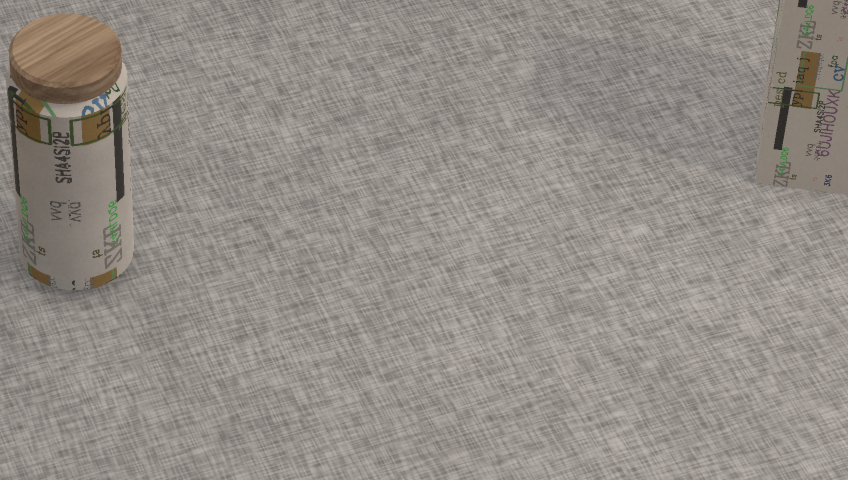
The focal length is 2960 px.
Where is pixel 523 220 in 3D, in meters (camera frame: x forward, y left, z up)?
(1.653, -0.056, 0.011)

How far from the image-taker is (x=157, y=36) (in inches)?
68.91

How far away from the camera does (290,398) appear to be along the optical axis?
5.087 feet

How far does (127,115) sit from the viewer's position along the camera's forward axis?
153.9 cm

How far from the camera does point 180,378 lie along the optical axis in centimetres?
155.7

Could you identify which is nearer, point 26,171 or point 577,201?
point 26,171

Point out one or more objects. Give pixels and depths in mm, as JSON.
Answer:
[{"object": "jar", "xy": [70, 151], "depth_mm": 1520}]

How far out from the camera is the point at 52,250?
5.158ft

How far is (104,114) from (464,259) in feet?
0.76

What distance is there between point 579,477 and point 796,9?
28.2 cm

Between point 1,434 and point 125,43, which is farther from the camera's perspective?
point 125,43

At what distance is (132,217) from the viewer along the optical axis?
5.237 ft

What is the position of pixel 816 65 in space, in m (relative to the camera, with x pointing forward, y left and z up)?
(1.614, -0.214, 0.095)

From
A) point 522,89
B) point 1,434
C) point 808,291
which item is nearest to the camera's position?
point 1,434

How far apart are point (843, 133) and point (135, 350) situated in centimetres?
41.1

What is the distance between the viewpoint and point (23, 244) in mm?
1588

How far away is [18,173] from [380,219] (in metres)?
0.21

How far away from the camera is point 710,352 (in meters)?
1.59
